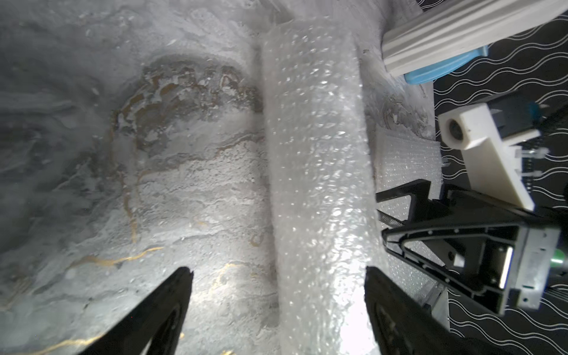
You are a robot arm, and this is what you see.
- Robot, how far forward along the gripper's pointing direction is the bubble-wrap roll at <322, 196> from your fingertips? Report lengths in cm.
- 5.5 cm
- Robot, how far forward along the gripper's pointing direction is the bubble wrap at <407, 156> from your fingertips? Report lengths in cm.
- 33.3 cm
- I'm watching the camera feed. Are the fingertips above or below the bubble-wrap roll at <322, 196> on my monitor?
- below
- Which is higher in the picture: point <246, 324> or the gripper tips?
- the gripper tips
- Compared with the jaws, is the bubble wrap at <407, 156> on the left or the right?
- right
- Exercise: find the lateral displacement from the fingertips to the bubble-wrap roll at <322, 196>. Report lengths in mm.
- 30 mm right
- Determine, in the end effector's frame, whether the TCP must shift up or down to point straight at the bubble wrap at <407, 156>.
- down
